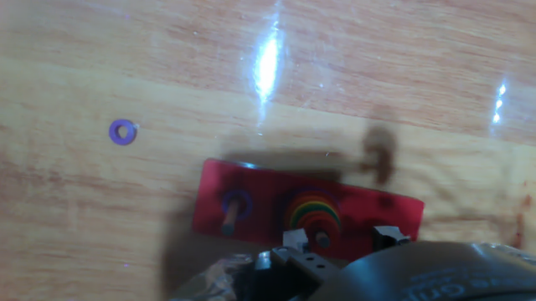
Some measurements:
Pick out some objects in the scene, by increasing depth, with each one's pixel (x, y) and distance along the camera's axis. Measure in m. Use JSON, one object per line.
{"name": "purple ring", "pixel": [113, 130], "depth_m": 0.296}
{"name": "purple ring", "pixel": [229, 196], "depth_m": 0.301}
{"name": "red peg board", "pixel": [362, 209], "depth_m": 0.309}

